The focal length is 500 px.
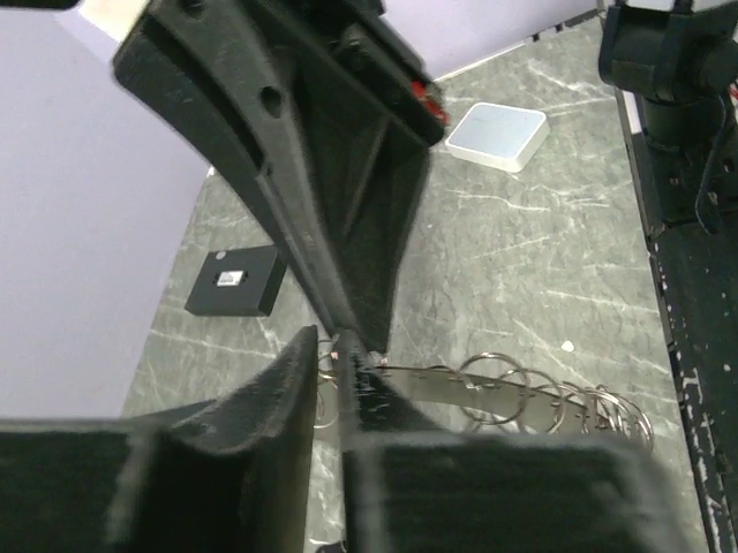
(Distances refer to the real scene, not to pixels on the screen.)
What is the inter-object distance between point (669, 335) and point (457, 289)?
0.636 ft

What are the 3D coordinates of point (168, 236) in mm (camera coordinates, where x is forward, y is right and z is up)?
(864, -354, 70)

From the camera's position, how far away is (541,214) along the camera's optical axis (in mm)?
514

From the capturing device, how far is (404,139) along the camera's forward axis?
0.590 feet

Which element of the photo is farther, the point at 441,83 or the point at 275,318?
the point at 441,83

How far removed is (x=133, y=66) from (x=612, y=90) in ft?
1.761

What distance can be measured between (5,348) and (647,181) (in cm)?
75.8

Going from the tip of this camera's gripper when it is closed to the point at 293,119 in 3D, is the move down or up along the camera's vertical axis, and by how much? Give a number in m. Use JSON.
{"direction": "up", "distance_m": 0.065}

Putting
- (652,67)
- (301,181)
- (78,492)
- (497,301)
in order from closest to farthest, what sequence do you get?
1. (78,492)
2. (301,181)
3. (652,67)
4. (497,301)

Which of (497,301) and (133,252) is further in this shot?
(133,252)

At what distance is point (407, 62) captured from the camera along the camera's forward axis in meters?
0.176

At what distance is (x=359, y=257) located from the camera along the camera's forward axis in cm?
15.9

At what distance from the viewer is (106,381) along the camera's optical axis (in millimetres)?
719

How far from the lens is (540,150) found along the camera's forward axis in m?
0.557

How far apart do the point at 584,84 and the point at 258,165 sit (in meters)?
0.531

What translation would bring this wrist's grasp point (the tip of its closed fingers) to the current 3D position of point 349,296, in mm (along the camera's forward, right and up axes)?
(3, 7, 12)

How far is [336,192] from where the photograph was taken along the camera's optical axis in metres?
0.159

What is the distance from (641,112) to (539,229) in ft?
0.513

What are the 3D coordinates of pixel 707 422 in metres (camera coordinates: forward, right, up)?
(0.357, 0.238, -0.103)

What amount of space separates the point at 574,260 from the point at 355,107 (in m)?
0.363

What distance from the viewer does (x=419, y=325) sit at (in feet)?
1.722

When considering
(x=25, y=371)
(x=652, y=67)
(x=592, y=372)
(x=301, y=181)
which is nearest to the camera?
(x=301, y=181)

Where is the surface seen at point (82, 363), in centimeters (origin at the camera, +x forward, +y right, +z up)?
(69.2, -41.1, -12.5)

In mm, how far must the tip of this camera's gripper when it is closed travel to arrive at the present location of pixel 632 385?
333

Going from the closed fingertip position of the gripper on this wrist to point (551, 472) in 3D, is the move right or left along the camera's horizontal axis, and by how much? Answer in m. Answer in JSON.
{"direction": "right", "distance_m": 0.024}

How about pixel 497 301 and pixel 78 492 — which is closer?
pixel 78 492

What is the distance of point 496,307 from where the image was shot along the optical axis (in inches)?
19.26
